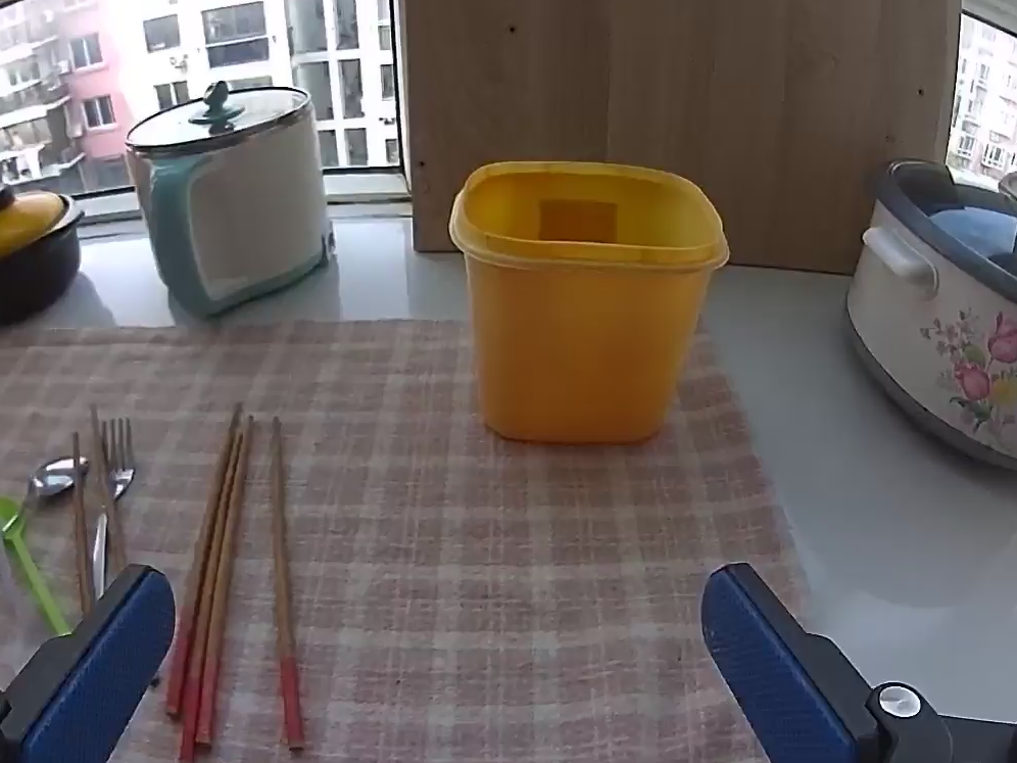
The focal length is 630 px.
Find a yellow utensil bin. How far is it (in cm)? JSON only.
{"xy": [590, 261], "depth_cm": 28.3}
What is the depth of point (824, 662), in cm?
7.1
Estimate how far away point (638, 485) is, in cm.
35.5
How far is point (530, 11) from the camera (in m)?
0.45
